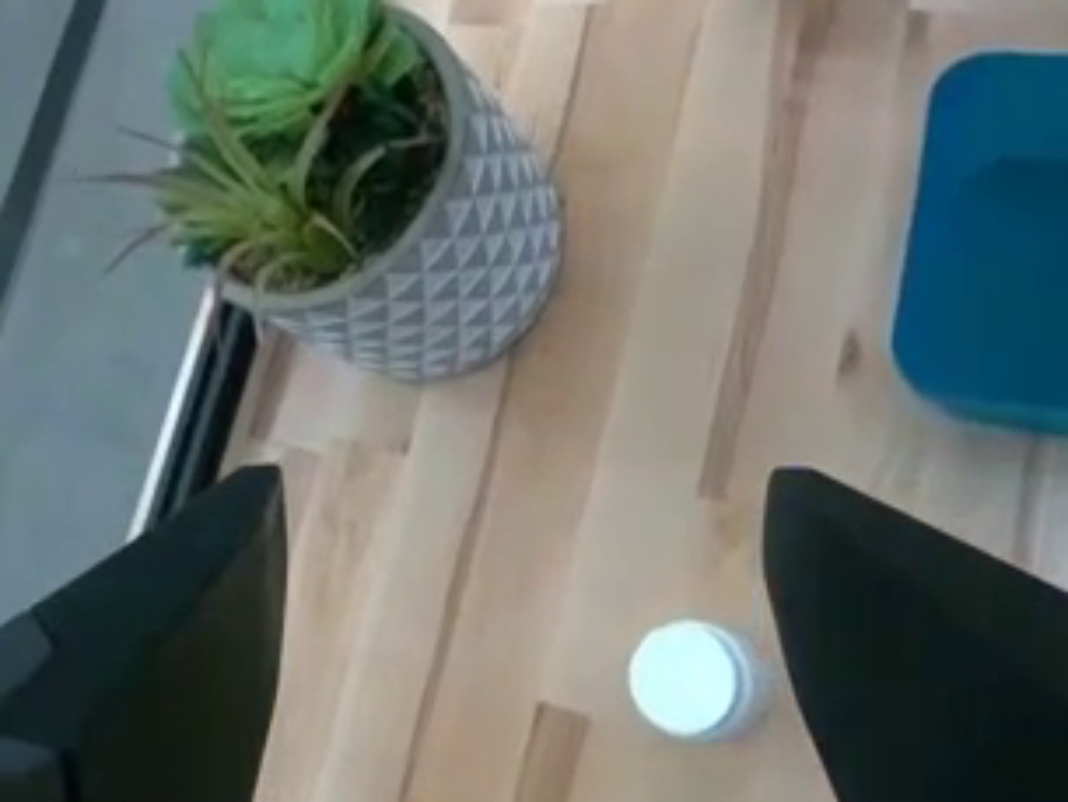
Tell me how wide the bottle is.
=> 4 centimeters
depth of the bottle
=> 38 centimeters
